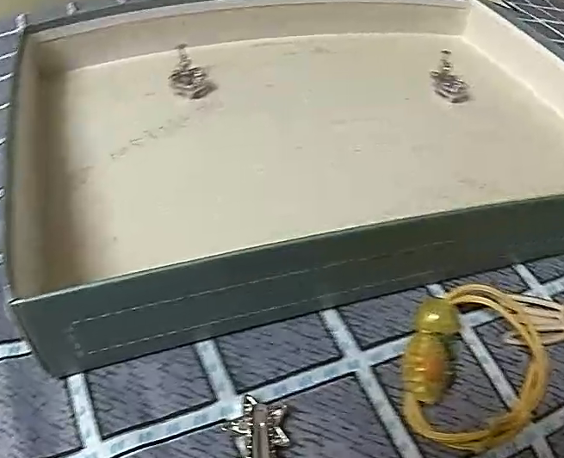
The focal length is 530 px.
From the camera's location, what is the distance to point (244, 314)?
15.1cm

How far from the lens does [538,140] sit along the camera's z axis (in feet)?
0.831

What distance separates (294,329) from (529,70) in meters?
0.253

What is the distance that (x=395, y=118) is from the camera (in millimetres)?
247

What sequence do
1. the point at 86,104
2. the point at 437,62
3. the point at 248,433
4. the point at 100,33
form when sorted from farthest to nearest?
the point at 437,62 > the point at 100,33 > the point at 86,104 > the point at 248,433

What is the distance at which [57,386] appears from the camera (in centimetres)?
13.8

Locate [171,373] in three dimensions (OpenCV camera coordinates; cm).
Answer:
(-3.1, 4.0, 14.4)

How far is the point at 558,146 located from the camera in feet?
0.832

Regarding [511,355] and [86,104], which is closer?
[511,355]

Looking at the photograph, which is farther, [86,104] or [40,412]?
[86,104]

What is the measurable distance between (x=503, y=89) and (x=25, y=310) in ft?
0.924

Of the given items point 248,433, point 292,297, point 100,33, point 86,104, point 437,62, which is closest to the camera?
point 248,433

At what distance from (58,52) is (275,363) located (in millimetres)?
226

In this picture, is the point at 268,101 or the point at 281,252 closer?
the point at 281,252

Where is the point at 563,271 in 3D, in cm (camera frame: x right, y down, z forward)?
(10.9, 1.1, 18.7)

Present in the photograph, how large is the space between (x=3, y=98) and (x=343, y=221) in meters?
0.208

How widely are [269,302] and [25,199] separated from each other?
0.299 ft

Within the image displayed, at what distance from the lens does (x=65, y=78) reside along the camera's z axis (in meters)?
0.271

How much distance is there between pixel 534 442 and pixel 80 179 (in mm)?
187

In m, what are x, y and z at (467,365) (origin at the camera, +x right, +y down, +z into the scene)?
(0.057, 0.039, 0.152)

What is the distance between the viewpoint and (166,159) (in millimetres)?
212

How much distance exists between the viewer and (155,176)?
0.204m

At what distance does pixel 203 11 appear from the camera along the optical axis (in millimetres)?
293
